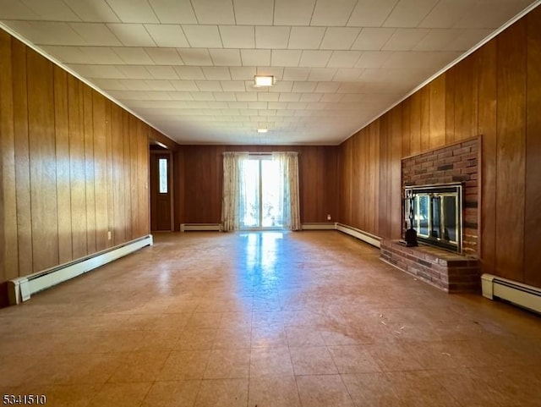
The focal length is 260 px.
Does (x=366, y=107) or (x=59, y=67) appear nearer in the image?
(x=59, y=67)

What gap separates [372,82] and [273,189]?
15.6 ft

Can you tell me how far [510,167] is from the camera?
7.76 ft

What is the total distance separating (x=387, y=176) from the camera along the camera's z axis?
189 inches

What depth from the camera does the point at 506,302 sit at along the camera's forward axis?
2.41m

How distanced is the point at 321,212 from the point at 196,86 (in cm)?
548

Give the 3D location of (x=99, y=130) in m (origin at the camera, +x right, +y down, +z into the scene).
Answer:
(-2.53, -1.07, 3.88)

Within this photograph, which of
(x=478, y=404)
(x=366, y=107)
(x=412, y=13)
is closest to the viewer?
(x=478, y=404)

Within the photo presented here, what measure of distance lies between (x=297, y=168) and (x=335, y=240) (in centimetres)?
271

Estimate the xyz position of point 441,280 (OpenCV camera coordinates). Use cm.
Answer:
(182, 82, 278)

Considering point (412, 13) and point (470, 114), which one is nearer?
point (412, 13)

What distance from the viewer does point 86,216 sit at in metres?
3.54

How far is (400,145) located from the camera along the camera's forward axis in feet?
14.2

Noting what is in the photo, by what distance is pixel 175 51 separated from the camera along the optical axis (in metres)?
2.79

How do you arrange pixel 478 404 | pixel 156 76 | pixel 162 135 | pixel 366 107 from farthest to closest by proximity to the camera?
pixel 162 135 > pixel 366 107 > pixel 156 76 > pixel 478 404

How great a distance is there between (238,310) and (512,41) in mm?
3386

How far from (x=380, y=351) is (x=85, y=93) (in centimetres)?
446

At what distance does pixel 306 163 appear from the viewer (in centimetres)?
800

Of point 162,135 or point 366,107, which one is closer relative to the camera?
point 366,107

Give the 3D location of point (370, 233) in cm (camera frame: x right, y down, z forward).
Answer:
(212, 65, 556)

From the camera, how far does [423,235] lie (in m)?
3.73

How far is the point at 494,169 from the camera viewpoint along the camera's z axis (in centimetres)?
254

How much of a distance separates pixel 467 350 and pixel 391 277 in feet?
5.15
